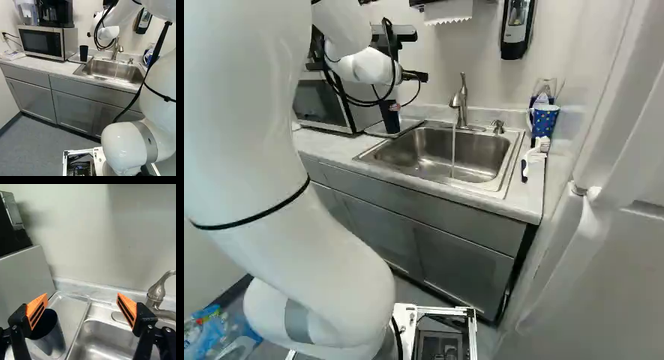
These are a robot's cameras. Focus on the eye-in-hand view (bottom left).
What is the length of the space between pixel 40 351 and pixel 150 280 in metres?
0.528

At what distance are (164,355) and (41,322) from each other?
30.1 cm

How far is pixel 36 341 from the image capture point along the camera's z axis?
195mm

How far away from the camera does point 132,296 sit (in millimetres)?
442

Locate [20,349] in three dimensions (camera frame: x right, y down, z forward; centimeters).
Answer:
(-6.5, 7.5, 7.5)

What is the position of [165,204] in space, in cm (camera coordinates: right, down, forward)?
(23.2, -20.4, 27.8)

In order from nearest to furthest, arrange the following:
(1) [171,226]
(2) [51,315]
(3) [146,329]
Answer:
(3) [146,329], (2) [51,315], (1) [171,226]

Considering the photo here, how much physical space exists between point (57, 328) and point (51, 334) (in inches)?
0.87

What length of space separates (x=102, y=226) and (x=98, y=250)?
96mm

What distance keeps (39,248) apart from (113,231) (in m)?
0.326

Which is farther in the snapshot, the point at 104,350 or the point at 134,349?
the point at 104,350

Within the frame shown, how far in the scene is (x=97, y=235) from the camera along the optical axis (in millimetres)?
377

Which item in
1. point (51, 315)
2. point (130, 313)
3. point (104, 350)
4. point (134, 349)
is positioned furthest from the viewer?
point (104, 350)

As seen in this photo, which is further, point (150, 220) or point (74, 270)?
point (74, 270)

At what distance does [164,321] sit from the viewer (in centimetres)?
38.9

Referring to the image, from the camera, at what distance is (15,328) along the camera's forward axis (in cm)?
9.2

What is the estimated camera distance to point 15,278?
11.81 inches

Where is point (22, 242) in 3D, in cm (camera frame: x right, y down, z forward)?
(-26.5, -11.8, 33.9)

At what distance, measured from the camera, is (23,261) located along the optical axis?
324 mm

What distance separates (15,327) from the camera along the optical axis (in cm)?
9.2

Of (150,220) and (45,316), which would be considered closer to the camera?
(45,316)

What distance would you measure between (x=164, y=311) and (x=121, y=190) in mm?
389

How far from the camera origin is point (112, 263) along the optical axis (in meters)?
0.416
